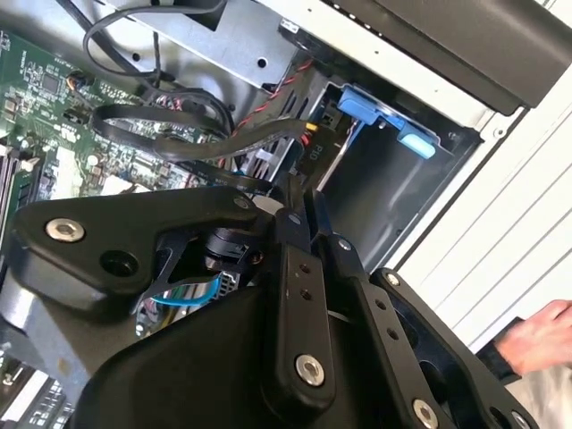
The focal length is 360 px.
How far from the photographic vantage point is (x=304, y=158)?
0.157 metres

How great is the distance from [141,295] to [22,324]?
25 mm

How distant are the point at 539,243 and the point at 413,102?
316 millimetres

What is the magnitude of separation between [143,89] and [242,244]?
0.226 m

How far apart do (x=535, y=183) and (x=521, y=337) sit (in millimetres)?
345

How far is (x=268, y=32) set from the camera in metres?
0.188

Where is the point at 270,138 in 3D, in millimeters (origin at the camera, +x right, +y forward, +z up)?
(-6, 148, 31)

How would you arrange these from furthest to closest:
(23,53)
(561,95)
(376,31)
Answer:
(561,95) → (23,53) → (376,31)

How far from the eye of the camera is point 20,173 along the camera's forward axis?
0.930ft

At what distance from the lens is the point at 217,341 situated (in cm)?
7.4

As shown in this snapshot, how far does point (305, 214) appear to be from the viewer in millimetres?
134

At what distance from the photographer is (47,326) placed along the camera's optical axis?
6.8cm

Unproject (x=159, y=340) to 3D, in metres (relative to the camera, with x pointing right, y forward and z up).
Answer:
(-0.024, 0.068, -0.025)

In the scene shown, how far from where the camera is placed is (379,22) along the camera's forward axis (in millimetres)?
123

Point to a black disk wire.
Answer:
(267, 186)

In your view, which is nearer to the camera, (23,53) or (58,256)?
(58,256)

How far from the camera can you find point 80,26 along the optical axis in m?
0.262

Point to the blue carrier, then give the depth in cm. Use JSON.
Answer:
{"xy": [380, 111], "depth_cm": 15.9}

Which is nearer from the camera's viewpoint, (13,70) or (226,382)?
(226,382)
